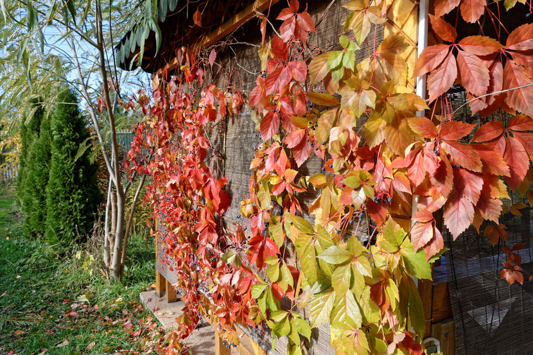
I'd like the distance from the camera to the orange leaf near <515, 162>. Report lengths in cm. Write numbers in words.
Seventy-seven centimetres
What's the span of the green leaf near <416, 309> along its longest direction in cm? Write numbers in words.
Thirteen centimetres
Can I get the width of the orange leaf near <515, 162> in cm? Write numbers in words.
Four centimetres
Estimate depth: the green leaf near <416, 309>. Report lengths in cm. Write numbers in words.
Eighty-seven centimetres
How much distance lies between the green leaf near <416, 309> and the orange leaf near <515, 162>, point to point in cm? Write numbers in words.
Thirty-four centimetres
